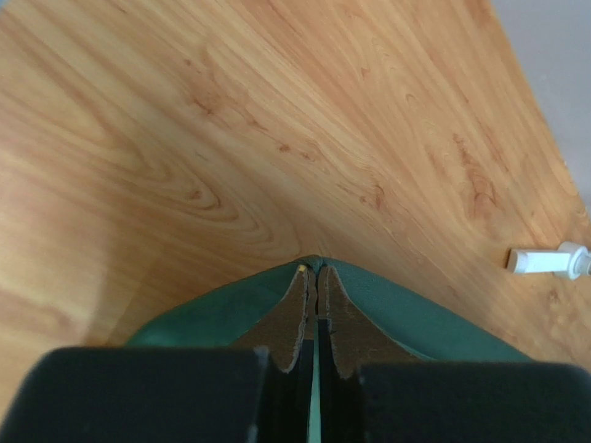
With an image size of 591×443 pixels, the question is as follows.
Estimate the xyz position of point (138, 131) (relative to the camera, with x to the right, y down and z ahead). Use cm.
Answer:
(-9.8, -5.6, 25.5)

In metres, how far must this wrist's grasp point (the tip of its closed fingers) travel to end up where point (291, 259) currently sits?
0.190

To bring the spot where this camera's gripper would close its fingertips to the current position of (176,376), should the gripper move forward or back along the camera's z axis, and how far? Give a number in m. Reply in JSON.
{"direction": "back", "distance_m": 0.117}

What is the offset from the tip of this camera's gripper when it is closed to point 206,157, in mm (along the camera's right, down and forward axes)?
(-70, -65, 133)

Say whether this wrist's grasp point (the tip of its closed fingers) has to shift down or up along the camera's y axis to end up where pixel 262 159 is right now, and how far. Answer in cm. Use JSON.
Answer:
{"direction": "up", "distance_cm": 6.7}

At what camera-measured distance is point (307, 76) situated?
0.309 meters

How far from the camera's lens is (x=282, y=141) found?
31.0 centimetres

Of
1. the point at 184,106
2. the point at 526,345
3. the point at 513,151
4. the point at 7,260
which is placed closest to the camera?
the point at 7,260

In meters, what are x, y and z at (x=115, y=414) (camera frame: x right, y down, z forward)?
(-0.013, 0.014, 0.030)

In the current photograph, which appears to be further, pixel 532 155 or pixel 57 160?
pixel 532 155

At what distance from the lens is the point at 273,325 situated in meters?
0.089

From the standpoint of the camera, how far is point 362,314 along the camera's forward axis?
96 mm

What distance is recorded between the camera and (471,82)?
0.410 metres

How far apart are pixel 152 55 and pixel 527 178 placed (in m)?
0.478

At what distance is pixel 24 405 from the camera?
31 millimetres

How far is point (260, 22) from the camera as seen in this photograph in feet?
0.920

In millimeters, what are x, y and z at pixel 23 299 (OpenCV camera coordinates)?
(-160, 46, 242)

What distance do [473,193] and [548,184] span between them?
0.578 feet

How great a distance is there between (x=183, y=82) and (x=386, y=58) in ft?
0.592

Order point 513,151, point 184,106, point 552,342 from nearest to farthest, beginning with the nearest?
1. point 184,106
2. point 513,151
3. point 552,342

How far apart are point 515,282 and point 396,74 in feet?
1.229

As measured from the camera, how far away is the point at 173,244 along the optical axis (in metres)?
0.283

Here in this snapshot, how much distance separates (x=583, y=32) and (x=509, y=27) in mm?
71

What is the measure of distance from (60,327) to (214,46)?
0.205m

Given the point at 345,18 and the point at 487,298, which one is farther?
the point at 487,298

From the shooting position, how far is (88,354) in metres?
0.034

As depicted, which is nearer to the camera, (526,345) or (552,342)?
(526,345)
